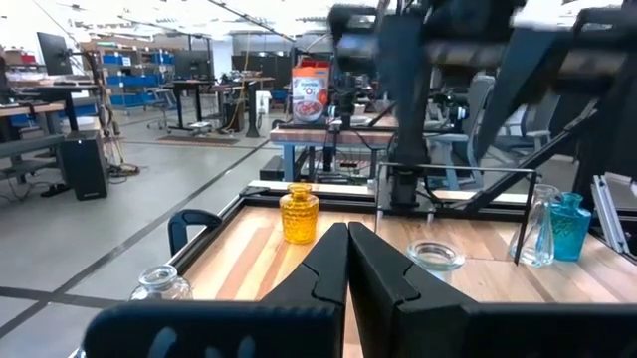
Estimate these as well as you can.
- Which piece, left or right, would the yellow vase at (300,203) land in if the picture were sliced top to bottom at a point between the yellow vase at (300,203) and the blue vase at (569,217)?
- left
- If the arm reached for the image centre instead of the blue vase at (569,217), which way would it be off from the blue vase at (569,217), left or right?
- left
